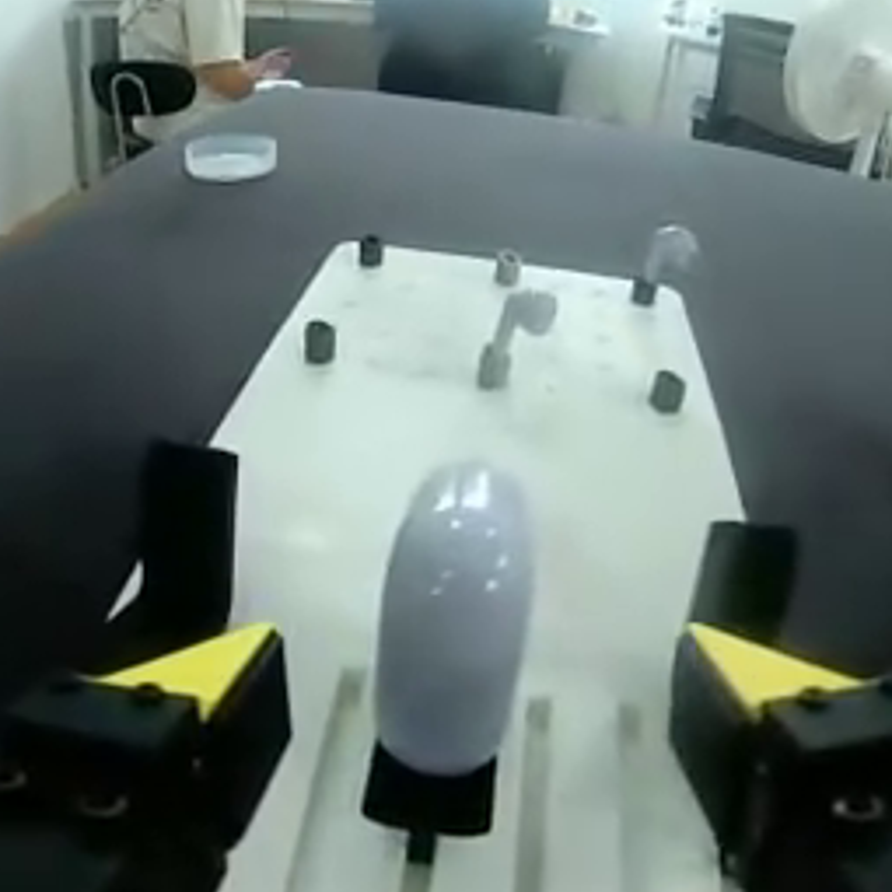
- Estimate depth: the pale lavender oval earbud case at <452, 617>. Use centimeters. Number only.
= 10.2
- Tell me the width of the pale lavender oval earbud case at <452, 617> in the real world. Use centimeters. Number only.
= 2.2
